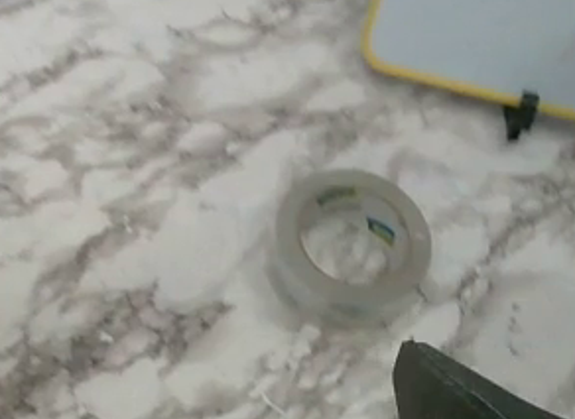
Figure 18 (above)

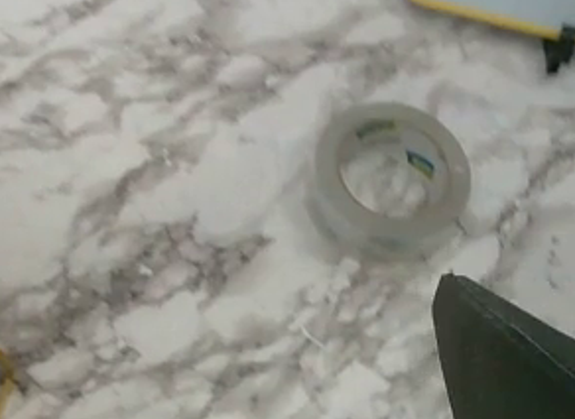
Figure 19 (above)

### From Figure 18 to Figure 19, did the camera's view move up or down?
down

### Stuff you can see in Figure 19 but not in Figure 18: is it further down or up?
down

